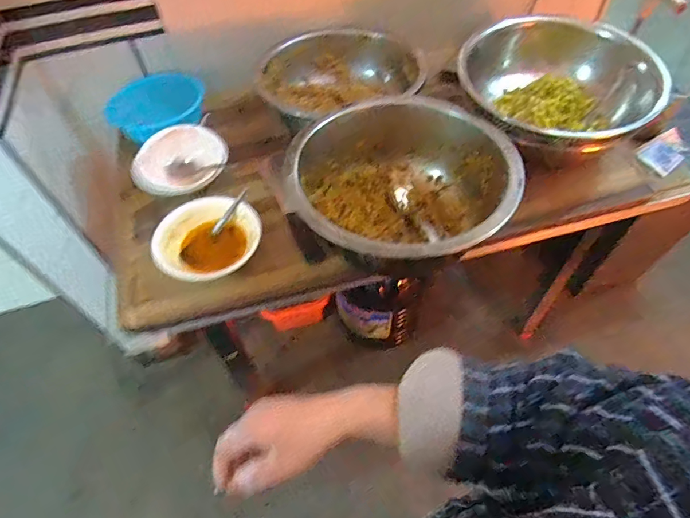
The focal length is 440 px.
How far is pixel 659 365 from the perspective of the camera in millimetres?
1482

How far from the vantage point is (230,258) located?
751 mm

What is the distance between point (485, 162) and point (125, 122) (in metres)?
0.714

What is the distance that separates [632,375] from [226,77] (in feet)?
3.141

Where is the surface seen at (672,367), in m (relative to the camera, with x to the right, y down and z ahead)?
(1.094, 0.361, 1.465)

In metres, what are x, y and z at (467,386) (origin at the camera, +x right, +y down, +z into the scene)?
(0.100, 0.105, 0.360)

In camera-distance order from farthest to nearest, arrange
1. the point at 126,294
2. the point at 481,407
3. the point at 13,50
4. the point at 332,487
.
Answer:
the point at 332,487, the point at 13,50, the point at 126,294, the point at 481,407

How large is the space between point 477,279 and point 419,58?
71.7cm

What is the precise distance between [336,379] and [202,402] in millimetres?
488

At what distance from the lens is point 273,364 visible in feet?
4.647

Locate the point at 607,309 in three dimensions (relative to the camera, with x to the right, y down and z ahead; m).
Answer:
(0.858, 0.164, 1.434)

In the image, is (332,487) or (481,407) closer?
(481,407)

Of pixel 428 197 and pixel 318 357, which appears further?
pixel 318 357

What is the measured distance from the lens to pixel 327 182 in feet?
2.511

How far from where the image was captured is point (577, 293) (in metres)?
1.452

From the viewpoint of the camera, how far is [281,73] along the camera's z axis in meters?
0.995

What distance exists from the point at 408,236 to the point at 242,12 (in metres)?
0.597

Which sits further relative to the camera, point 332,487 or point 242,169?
point 332,487

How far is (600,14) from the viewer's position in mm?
1170

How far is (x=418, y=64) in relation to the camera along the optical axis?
934 millimetres

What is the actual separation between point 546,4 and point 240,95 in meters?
0.879

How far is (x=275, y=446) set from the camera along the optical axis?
375 mm

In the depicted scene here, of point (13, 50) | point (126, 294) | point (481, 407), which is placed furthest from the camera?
point (13, 50)
